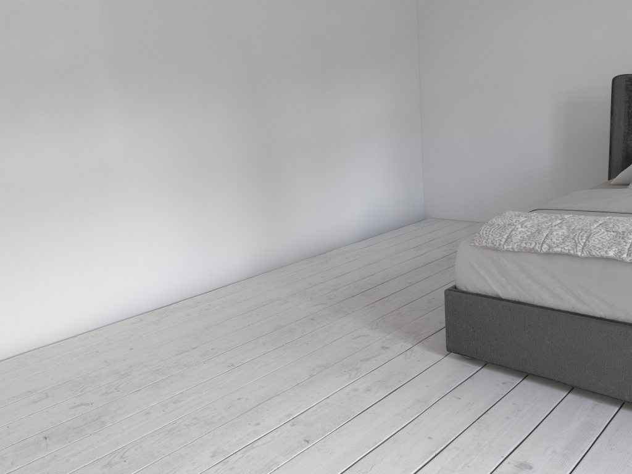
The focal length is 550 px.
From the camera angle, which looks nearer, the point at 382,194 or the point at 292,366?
the point at 292,366

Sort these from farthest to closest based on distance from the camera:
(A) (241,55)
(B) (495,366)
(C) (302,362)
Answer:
(A) (241,55) > (C) (302,362) > (B) (495,366)

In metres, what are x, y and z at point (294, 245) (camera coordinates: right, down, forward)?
(-0.16, 0.08, 4.17)

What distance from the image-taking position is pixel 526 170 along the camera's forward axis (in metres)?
4.56

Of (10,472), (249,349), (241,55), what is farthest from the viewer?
(241,55)

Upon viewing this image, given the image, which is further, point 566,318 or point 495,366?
point 495,366

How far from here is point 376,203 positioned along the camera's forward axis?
4815 mm

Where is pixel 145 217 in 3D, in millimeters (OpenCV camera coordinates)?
(-1018, -105, 3278)

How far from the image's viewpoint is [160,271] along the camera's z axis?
338cm

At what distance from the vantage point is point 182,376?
2403mm

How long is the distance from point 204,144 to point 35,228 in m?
1.14

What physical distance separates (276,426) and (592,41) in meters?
3.65

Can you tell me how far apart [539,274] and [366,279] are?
165cm

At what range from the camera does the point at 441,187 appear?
5.17 m

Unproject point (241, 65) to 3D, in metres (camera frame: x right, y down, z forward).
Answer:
(-0.50, -1.13, 3.65)

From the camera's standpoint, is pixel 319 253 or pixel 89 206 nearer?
pixel 89 206

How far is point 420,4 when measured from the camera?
492 centimetres

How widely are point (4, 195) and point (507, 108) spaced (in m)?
3.74

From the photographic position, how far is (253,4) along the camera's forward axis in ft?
12.1

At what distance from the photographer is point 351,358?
8.00ft

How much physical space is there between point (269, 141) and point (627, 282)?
2637 millimetres

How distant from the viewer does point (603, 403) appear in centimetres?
194

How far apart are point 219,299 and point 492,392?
185cm
